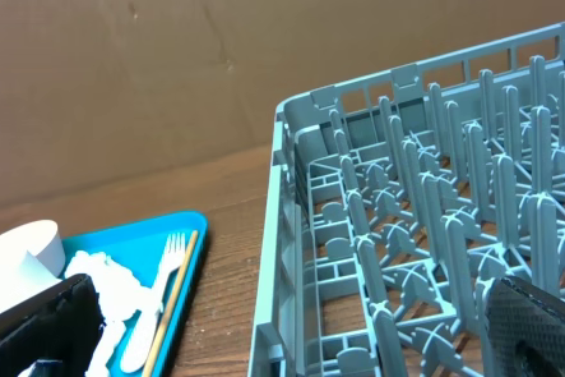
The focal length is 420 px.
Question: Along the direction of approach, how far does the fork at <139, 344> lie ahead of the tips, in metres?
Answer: 0.166 m

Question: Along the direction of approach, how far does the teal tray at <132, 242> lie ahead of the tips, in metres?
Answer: 0.326 m

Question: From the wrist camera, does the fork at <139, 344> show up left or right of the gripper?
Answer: left

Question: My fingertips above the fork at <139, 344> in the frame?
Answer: yes

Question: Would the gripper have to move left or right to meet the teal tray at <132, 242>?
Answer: left

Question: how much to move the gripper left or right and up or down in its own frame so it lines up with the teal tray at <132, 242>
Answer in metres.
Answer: 0.195 m to the left / 0.237 m down

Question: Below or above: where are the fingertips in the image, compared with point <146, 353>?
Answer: above

